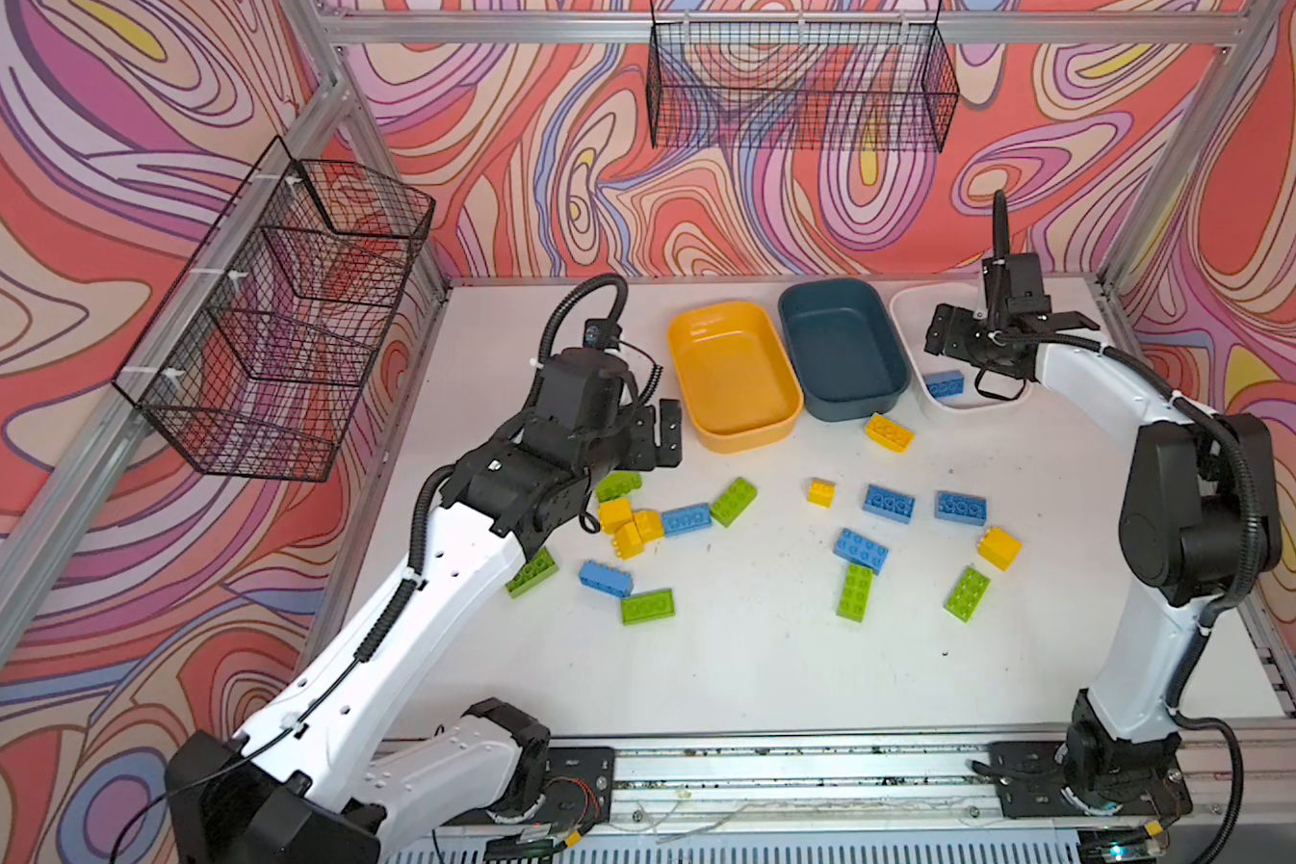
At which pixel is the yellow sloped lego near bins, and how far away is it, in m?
(886, 432), 1.025 m
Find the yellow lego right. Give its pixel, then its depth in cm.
(997, 547), 90.9 cm
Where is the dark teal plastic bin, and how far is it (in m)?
(849, 335), 1.143 m
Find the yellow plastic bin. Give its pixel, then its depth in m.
(741, 383), 1.101 m
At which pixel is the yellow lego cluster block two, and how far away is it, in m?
(645, 527), 0.918 m
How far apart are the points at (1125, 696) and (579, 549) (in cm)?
62.9
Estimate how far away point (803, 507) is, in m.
0.968
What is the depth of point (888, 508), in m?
0.950
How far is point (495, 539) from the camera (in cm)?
48.4
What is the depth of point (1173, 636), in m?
0.568
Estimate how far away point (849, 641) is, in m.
0.852
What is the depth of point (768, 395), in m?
1.074
